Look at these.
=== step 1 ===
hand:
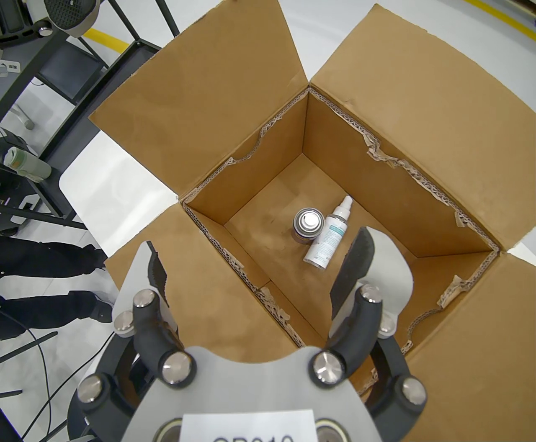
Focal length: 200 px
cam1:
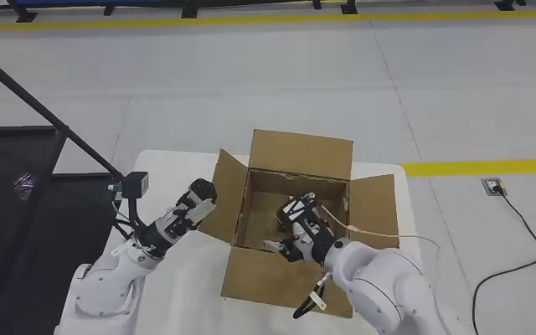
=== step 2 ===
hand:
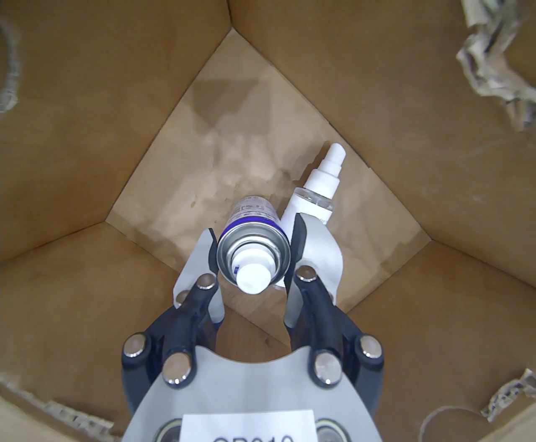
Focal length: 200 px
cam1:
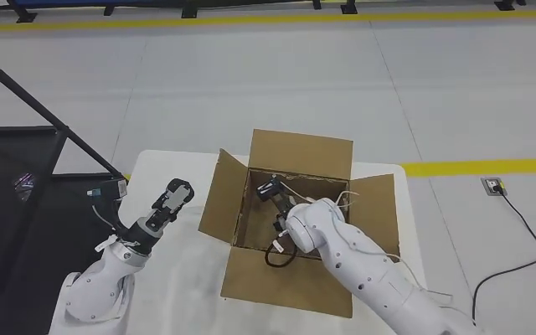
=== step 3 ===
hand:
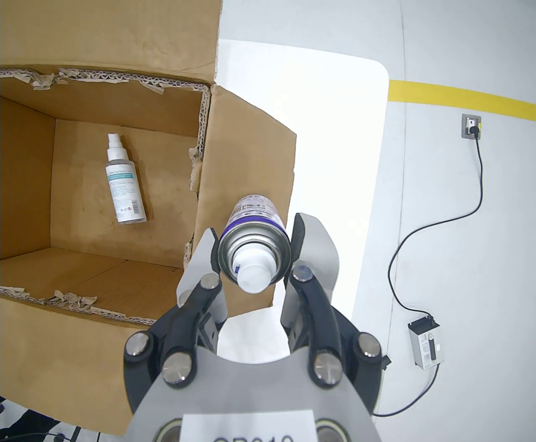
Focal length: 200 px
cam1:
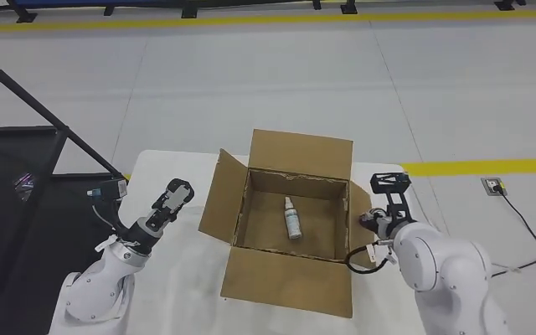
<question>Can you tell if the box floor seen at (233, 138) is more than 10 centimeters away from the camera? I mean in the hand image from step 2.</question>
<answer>yes</answer>
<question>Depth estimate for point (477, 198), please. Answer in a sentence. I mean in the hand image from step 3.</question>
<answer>The depth is 89.0 centimeters.</answer>
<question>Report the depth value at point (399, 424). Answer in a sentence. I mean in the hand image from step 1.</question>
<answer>It's roughly 5.3 centimeters from the lens.</answer>
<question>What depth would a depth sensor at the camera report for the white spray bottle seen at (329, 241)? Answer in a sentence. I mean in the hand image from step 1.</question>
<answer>I'd estimate 32.2 centimeters.</answer>
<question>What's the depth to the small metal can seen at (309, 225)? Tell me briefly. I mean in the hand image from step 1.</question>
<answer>About 31.0 centimeters.</answer>
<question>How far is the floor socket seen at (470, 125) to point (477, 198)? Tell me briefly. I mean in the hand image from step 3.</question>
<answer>Approximately 34.9 centimeters.</answer>
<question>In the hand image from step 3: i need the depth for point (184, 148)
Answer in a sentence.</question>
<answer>It's roughly 33.1 centimeters from the lens.</answer>
